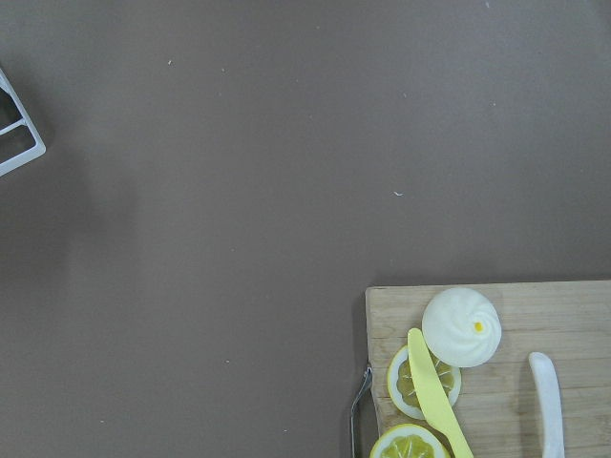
the spot at (573, 410) depth (from camera) = 355 millimetres
sensor-to-spot at (3, 17) distance = 387 millimetres
3D distance between the spot at (252, 132) and the spot at (492, 426) = 310 millimetres
the spot at (252, 132) camera distance = 389 millimetres
